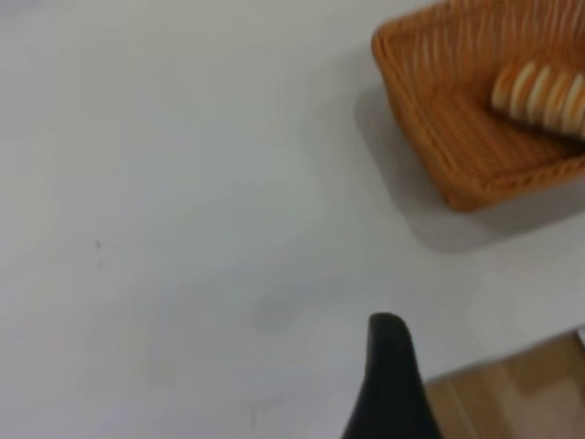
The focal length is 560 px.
Looking through the camera, the bread @ (544, 91) is about 0.51 m away.
Of pixel (566, 364) and pixel (182, 348), the lower depth value goes to pixel (182, 348).
From the bread @ (544, 91) to pixel (174, 190) it is 0.35 m.
The camera is separated from pixel (175, 215) by 0.53 m.
From pixel (566, 364) to pixel (175, 215) it is 1.12 m.
In this image, the depth of pixel (174, 190) is roughly 0.54 m.
The actual distance between pixel (235, 29) and pixel (524, 210) is close to 0.37 m.
